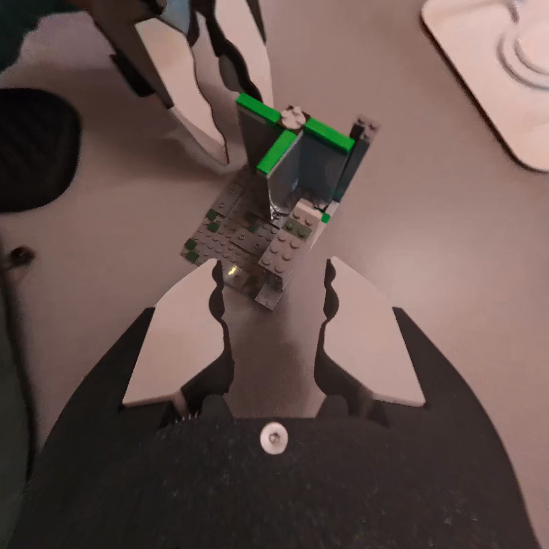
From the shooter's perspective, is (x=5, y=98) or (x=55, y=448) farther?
(x=5, y=98)

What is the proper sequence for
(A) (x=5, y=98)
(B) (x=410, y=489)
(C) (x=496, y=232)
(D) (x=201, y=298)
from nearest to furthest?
1. (B) (x=410, y=489)
2. (D) (x=201, y=298)
3. (C) (x=496, y=232)
4. (A) (x=5, y=98)

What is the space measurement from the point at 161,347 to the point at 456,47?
1.237 feet

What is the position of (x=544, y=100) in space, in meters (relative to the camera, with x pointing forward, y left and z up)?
(0.222, -0.258, 0.166)

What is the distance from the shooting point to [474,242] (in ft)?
0.66

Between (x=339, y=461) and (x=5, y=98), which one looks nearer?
(x=339, y=461)

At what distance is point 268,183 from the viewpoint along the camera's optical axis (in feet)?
0.49

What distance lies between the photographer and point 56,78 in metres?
0.26

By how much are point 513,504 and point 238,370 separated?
0.17 meters

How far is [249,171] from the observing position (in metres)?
0.22

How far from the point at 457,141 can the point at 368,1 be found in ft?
0.64

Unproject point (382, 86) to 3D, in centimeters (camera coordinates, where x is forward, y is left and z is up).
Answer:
(23.8, -11.0, 19.2)

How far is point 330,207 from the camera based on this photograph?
20.9cm

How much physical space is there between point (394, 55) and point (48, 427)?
46.8 centimetres

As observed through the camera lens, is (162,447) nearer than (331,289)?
Yes

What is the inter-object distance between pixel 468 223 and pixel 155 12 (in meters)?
0.28

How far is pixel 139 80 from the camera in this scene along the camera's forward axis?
0.17 m

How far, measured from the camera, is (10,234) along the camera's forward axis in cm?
21.9

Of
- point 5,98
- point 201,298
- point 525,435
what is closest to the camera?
point 201,298

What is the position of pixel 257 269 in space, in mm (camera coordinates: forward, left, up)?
(200, 15, 5)

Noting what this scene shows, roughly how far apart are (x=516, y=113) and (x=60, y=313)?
1.497 ft

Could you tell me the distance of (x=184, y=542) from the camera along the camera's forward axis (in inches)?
1.46

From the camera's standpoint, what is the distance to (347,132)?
0.750 ft
